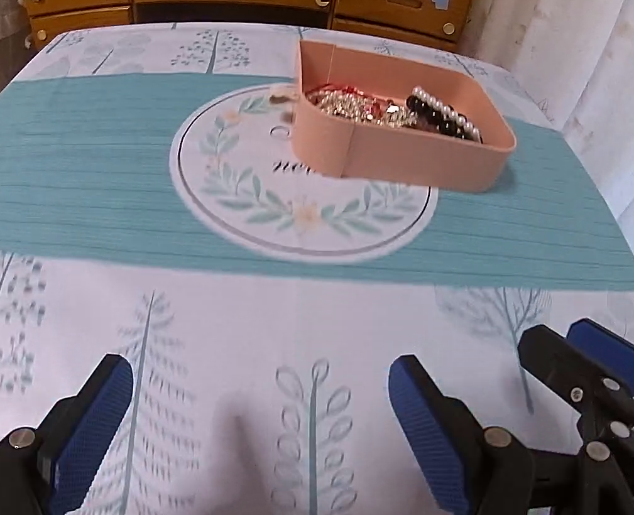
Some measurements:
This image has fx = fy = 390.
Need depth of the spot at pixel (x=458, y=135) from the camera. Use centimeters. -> Looking through the camera, the spot at pixel (x=458, y=135) is about 28.6 centimeters away.
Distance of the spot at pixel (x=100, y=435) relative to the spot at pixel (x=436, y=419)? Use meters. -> As the crow flies, the spot at pixel (x=436, y=419) to the spot at pixel (x=100, y=435) is 0.087 meters.
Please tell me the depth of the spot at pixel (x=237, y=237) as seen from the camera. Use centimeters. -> The distance between the lens and the spot at pixel (x=237, y=237) is 23.0 centimeters.
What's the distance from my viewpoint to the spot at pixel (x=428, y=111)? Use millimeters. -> The camera is separated from the spot at pixel (x=428, y=111) by 294 millimeters.
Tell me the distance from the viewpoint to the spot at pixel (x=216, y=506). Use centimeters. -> The depth of the spot at pixel (x=216, y=506) is 14.2 centimeters.
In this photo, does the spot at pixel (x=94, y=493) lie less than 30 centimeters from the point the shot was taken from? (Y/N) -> Y
